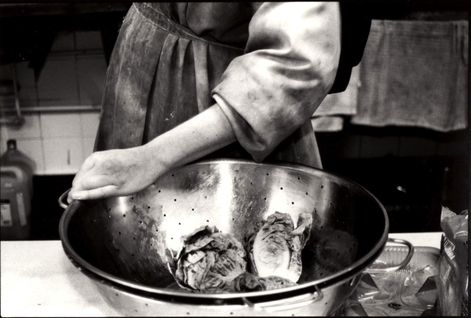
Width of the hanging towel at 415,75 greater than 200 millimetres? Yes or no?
Yes.
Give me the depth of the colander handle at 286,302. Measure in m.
Approximately 0.799 metres.
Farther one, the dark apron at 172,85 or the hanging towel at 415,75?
The hanging towel is more distant.
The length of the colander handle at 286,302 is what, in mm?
95 millimetres or so.
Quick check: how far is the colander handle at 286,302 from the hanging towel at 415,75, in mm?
Just about 1374 millimetres.
